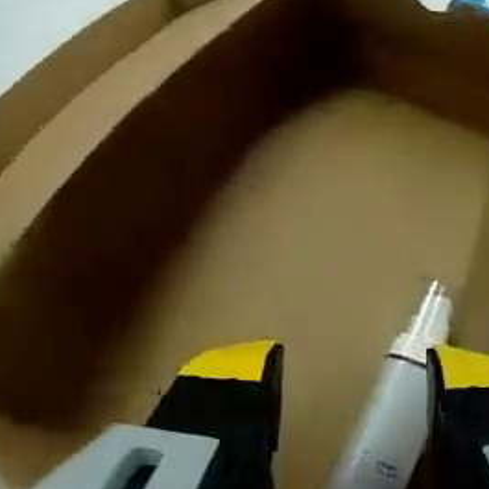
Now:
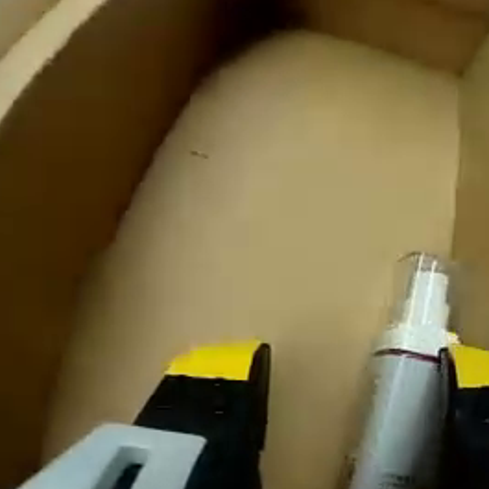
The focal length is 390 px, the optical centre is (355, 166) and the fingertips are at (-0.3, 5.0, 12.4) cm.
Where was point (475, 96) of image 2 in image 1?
out of view
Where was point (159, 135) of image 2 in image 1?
[229, 165]
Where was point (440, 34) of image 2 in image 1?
[476, 97]
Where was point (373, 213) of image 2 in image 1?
[404, 244]
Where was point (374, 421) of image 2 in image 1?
[365, 414]
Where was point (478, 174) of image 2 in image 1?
out of view
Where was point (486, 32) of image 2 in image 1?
out of view
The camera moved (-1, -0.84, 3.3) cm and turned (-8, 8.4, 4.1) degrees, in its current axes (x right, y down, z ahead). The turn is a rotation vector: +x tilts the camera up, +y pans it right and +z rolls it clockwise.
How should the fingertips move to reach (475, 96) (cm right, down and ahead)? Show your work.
Same point in image 1: out of view, so can't triangulate
Depth: about 20.5 cm
Right of the camera: about 6.6 cm
Down from the camera: about -3.8 cm
From the fingertips = (right, down, depth) - fingertips = (6.6, -3.8, 20.5) - (-0.3, 5.0, 12.4) = (6.9, -8.8, 8.1) cm
Would the fingertips close on that exact spot? no
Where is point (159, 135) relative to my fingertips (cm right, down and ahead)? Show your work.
Same point in image 1: (229, 165)
Lens distortion: too large to triangulate
Depth: about 16.4 cm
Right of the camera: about -9.1 cm
Down from the camera: about -1.4 cm
From the fingertips = (right, down, depth) - fingertips = (-9.1, -1.4, 16.4) - (-0.3, 5.0, 12.4) = (-8.8, -6.4, 4.0) cm
Would the fingertips close on that exact spot? no
